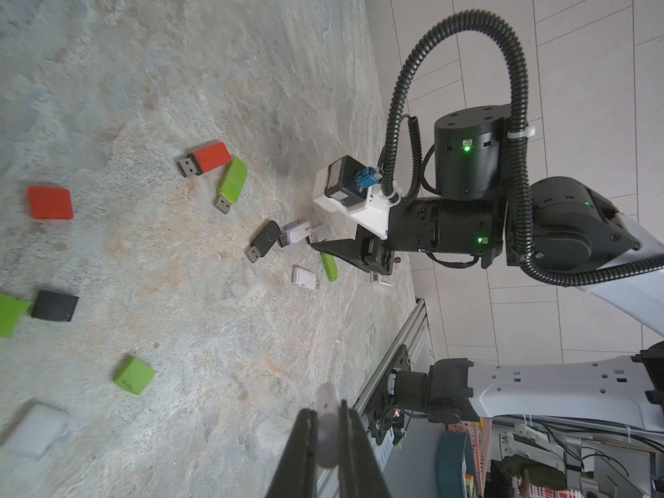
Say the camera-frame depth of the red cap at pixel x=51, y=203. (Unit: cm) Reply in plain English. The depth is 15.5cm.
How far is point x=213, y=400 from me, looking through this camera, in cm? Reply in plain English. I'd say 22.4cm.
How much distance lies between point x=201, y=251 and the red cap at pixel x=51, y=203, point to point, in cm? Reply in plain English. Around 9.4cm, point to point.
